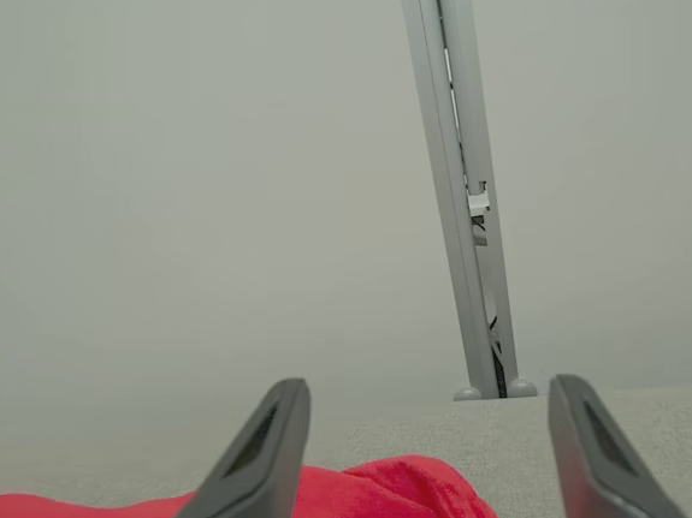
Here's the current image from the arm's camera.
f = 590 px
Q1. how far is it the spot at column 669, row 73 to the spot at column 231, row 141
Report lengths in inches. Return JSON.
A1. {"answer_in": 19.7}

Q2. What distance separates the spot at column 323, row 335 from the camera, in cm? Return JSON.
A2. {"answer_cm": 79.2}

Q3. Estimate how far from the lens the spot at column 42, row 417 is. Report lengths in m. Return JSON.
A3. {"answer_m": 0.949}

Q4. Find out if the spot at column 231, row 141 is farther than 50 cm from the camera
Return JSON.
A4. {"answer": true}

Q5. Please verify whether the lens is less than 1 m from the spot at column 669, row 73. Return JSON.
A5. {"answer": true}

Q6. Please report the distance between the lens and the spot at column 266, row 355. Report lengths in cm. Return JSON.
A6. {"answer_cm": 82.1}

